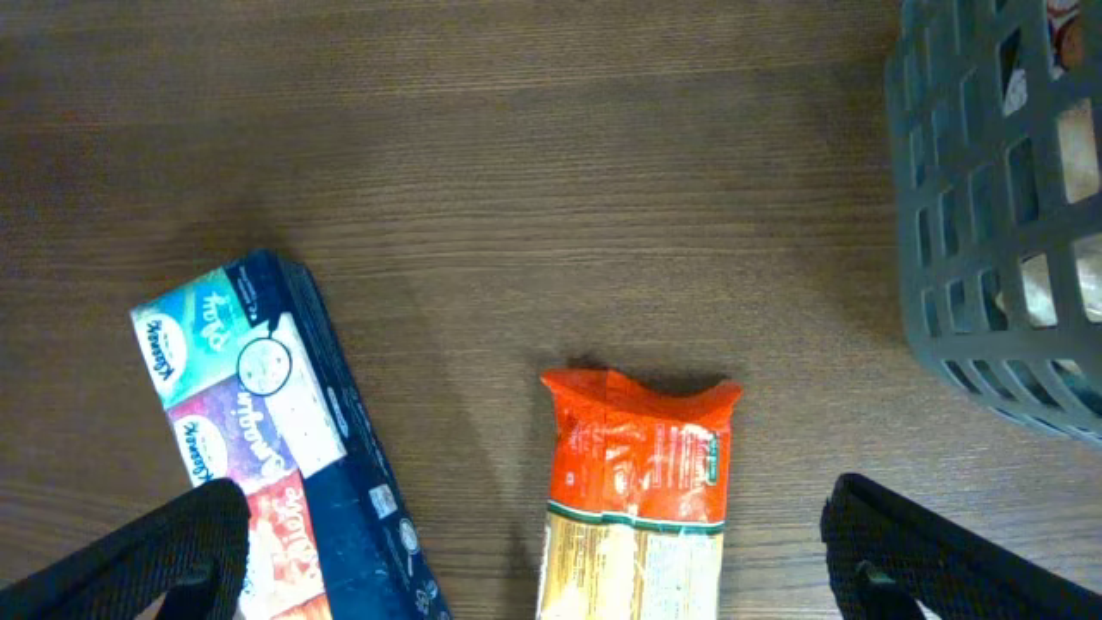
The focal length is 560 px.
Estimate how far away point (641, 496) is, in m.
0.253
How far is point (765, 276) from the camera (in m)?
0.293
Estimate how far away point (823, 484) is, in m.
0.276
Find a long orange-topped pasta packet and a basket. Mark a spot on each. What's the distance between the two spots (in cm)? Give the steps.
Long orange-topped pasta packet: at (637, 507), depth ~ 25.3 cm
Basket: at (992, 83), depth ~ 17.9 cm
Difference across the image ~ 19.3 cm
Depth difference = 25.3 - 17.9 = 7.4 cm
Distance = sqrt(difference across the image**2 + depth difference**2) = sqrt(19.3**2 + 7.4**2) = 20.7 cm
